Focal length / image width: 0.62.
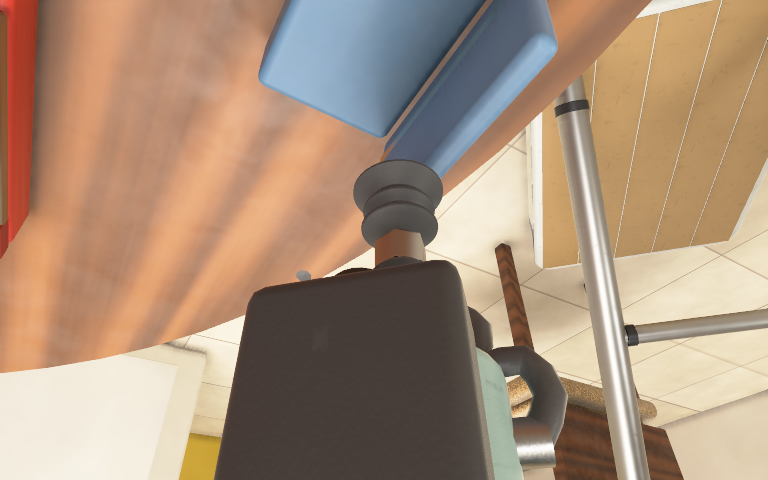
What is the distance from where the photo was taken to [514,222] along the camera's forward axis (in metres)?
1.428

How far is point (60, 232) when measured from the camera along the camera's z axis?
0.995ft

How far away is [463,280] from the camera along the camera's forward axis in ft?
5.434

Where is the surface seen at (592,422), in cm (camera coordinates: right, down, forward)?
(50.7, 44.3, 117.9)

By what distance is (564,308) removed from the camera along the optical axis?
71.21 inches

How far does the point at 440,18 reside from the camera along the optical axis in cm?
17.4

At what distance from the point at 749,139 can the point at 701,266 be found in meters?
0.726

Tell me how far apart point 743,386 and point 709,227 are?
1.695 m

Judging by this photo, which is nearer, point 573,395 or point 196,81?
point 196,81

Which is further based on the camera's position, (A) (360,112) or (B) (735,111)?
(B) (735,111)

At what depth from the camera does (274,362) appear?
63mm

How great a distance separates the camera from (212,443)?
9.350ft

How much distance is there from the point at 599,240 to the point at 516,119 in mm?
652

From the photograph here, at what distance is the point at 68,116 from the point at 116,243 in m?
0.100

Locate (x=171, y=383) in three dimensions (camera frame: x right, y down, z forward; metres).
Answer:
(-0.826, 0.558, 1.885)

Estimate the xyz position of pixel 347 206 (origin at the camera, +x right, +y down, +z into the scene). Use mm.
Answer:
(-22, -20, 289)

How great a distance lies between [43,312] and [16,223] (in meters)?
0.141

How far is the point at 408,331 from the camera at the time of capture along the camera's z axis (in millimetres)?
61

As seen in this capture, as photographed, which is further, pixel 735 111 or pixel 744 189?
pixel 744 189

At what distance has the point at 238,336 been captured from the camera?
1.937 metres

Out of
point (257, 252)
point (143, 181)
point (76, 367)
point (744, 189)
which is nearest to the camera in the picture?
point (143, 181)

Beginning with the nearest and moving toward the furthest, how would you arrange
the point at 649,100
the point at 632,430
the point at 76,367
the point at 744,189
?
1. the point at 632,430
2. the point at 649,100
3. the point at 744,189
4. the point at 76,367

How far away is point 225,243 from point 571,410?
1092mm
